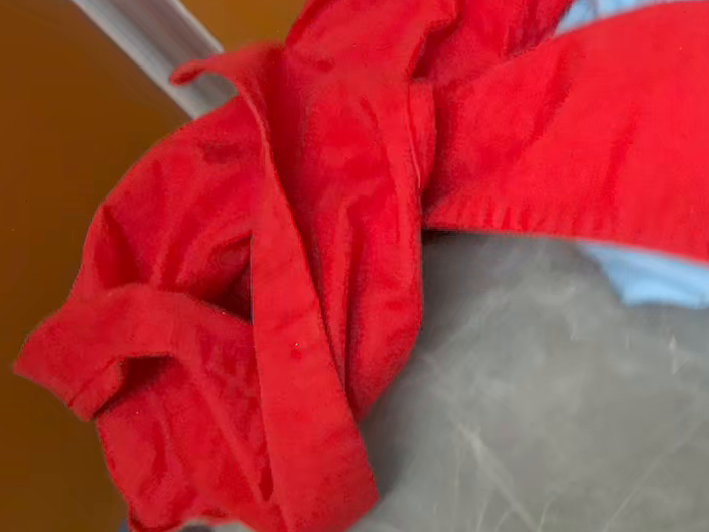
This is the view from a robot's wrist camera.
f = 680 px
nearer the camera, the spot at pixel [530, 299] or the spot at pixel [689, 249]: the spot at pixel [689, 249]
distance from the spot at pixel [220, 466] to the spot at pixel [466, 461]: 0.11 m
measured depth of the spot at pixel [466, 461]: 0.32 m
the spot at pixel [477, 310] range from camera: 0.36 m
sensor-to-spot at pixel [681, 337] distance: 0.27 m
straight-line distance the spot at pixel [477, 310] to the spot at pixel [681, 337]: 0.12 m
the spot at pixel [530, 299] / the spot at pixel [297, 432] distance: 0.12 m
